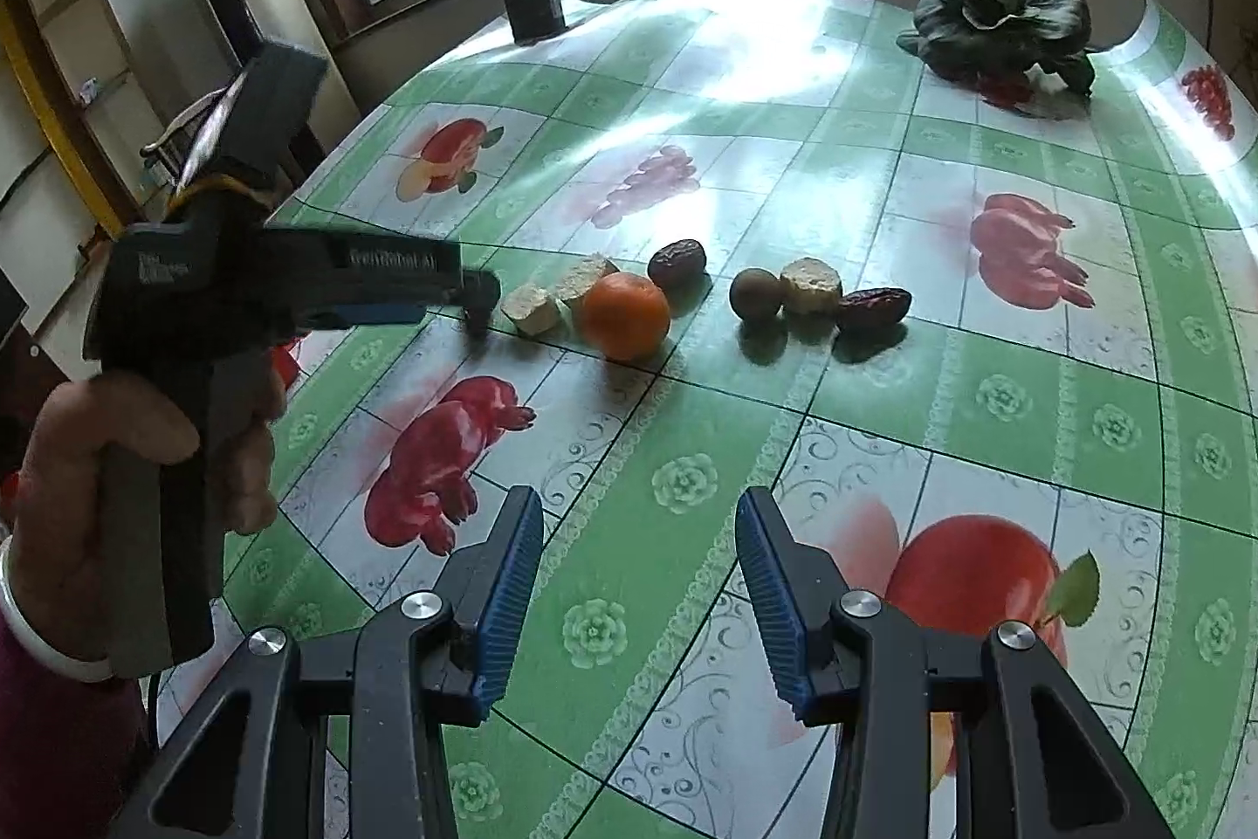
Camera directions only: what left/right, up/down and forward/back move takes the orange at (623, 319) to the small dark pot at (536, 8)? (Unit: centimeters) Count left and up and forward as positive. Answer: 9, 35, 25
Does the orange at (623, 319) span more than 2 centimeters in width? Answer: yes
